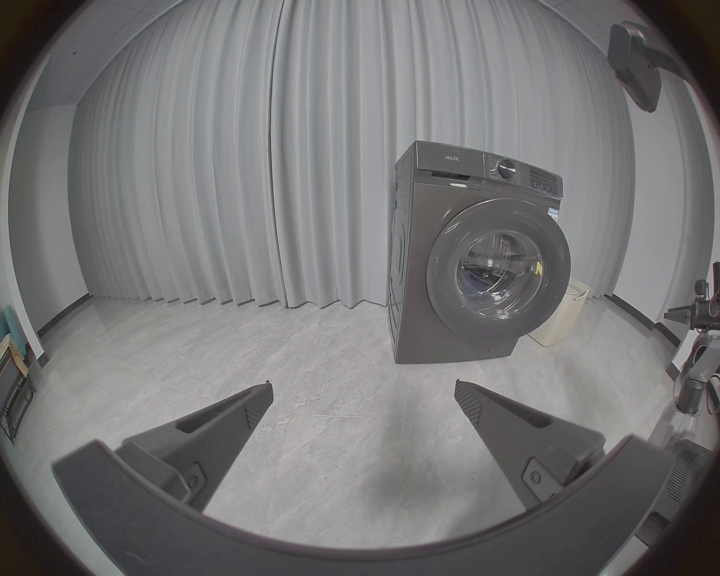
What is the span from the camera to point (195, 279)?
3.897 feet

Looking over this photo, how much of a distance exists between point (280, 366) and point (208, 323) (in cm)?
70.1

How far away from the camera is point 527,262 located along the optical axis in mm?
592

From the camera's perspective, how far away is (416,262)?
24.15 inches

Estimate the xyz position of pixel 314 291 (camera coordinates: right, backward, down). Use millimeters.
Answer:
(-287, -1237, 27)

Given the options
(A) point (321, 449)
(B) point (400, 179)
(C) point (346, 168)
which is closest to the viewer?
(A) point (321, 449)

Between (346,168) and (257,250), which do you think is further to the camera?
(257,250)

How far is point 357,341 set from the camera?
0.985 m

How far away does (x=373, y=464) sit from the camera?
450 millimetres

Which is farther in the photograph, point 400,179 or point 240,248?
point 240,248

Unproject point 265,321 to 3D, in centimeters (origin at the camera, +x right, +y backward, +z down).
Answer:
(-58.2, -112.9, 21.3)

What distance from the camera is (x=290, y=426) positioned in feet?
1.826

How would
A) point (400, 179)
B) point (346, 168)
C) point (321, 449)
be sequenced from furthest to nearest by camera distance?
point (346, 168) > point (400, 179) > point (321, 449)

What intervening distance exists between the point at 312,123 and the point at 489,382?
1498 mm

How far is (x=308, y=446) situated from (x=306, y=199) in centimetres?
110.9

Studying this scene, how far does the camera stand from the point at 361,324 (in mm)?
1118

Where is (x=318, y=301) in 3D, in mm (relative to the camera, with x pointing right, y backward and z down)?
(-263, -1251, 94)

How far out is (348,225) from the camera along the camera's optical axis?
40.44 inches

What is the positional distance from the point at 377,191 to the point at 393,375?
0.915 m

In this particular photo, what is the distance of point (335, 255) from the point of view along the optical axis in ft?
3.830

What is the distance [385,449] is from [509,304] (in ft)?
2.324

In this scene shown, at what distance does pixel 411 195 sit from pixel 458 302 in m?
0.386
